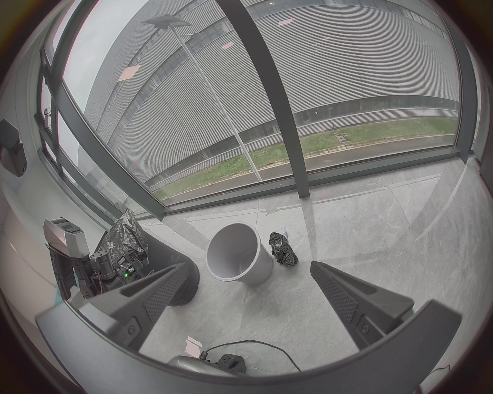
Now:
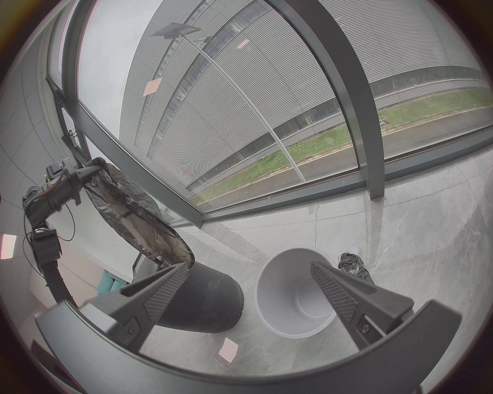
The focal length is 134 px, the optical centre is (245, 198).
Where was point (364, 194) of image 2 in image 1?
[295, 194]
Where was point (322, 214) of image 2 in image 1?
[263, 207]
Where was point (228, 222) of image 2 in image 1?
[188, 214]
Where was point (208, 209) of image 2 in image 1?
[169, 203]
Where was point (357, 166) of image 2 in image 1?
[293, 173]
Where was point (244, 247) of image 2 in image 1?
[200, 234]
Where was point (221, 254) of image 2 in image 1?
[180, 241]
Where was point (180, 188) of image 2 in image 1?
[146, 180]
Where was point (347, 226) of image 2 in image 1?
[279, 216]
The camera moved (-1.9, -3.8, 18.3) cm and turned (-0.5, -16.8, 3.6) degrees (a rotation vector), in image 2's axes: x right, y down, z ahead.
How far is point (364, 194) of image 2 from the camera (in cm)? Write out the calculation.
In image 1: (295, 194)
Lens distortion: too large to triangulate
Depth ≈ 47.1 cm
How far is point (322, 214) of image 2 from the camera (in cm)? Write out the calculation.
In image 1: (263, 207)
Lens distortion: too large to triangulate
Depth ≈ 57.5 cm
